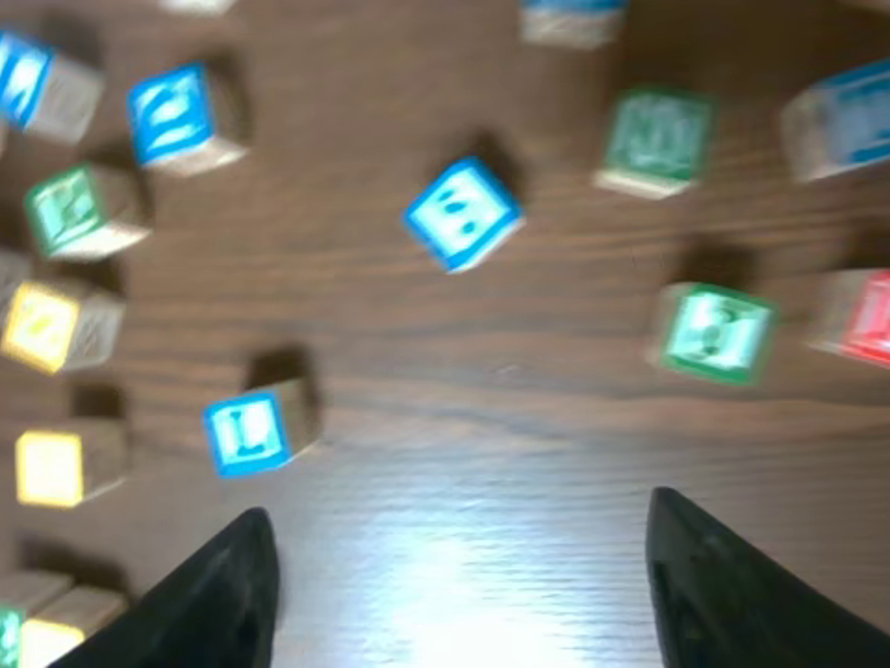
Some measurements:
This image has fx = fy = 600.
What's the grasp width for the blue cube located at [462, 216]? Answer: 1.4 inches.
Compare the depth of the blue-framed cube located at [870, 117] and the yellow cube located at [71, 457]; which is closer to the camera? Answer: The blue-framed cube.
